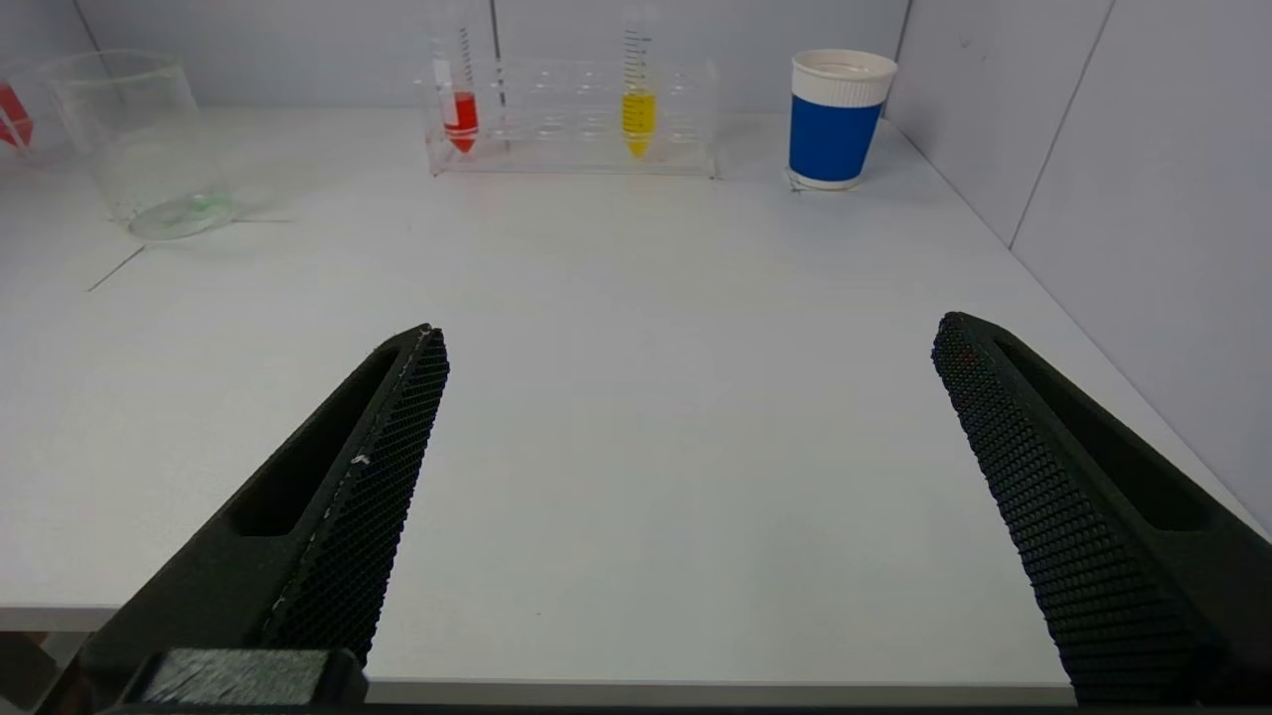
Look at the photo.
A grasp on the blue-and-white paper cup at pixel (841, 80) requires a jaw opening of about 6.4 centimeters.
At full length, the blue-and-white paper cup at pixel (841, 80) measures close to 11.0 centimeters.
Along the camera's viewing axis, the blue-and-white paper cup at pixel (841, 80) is 46.0 centimeters out.
